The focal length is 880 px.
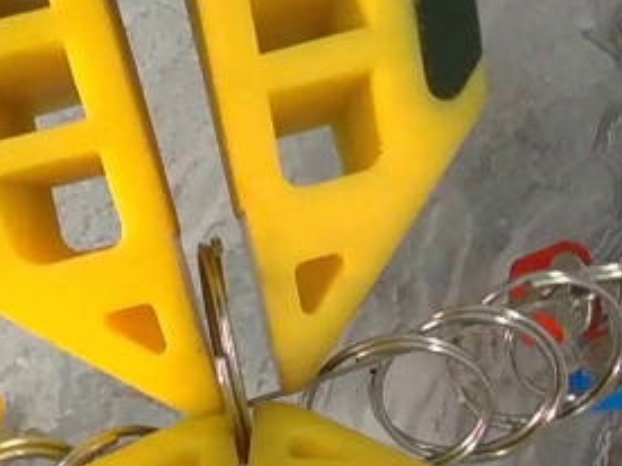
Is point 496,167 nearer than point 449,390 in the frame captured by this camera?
No

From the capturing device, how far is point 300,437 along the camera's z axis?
86mm

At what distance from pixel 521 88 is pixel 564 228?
0.148 feet

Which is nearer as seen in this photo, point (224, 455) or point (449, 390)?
point (224, 455)

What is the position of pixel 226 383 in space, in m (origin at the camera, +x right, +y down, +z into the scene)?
(-0.009, 0.015, 0.093)

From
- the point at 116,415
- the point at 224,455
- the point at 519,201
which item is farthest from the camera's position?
the point at 519,201

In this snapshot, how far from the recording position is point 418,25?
84mm

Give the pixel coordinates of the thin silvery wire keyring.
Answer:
(215, 298)

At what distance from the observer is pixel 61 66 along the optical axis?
0.083 m

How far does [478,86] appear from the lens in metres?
0.087

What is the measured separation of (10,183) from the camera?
0.083 metres

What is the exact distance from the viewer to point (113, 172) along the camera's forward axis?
0.082m

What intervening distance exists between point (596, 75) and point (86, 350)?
0.230 meters

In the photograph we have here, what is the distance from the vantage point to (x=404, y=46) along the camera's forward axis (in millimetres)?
84

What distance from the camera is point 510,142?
267 millimetres

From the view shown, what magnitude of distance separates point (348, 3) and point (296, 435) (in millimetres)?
42

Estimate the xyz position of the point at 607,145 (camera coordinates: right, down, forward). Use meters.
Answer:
(0.089, -0.027, 0.272)
